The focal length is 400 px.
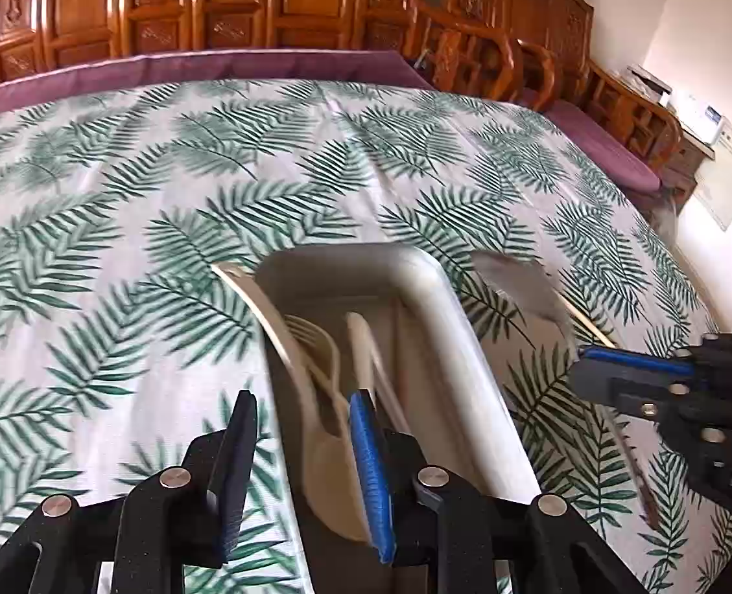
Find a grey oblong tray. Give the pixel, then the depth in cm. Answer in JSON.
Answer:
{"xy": [455, 354], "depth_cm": 24.7}

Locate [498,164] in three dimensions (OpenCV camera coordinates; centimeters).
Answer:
(18.8, -18.1, 51.0)

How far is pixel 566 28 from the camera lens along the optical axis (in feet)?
3.900

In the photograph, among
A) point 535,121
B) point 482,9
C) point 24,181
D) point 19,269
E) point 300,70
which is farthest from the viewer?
point 482,9

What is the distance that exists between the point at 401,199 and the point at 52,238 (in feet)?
1.105

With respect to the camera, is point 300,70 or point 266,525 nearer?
point 266,525

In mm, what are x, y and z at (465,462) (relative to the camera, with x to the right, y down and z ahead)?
(66, 104, 233)

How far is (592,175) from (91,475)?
77.4 centimetres

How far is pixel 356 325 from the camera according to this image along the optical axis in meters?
0.262

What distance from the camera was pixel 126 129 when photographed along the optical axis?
1.287ft

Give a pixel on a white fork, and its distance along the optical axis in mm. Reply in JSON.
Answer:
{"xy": [325, 354], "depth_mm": 256}

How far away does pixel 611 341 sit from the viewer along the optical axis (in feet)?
1.116

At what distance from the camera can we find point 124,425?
0.195 m

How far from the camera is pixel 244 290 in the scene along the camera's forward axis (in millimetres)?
202

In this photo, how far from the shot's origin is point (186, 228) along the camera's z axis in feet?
1.007

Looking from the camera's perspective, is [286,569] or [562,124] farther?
[562,124]

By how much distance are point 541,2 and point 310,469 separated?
1.685m

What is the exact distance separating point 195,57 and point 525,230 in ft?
3.194

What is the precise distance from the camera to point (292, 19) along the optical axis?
983mm
